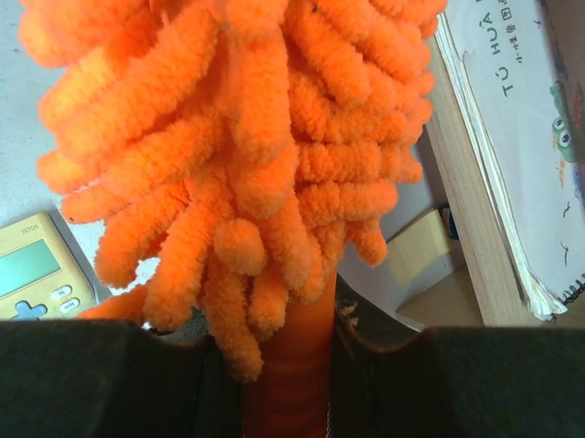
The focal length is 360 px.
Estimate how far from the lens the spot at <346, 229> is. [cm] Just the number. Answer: 8.7
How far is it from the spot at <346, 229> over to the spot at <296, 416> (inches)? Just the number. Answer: 1.9
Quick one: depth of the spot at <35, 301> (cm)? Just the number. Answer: 23.6
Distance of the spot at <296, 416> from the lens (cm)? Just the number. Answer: 9.1
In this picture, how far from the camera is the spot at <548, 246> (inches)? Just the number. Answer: 10.0
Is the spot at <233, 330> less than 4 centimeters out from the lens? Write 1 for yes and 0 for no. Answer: 0
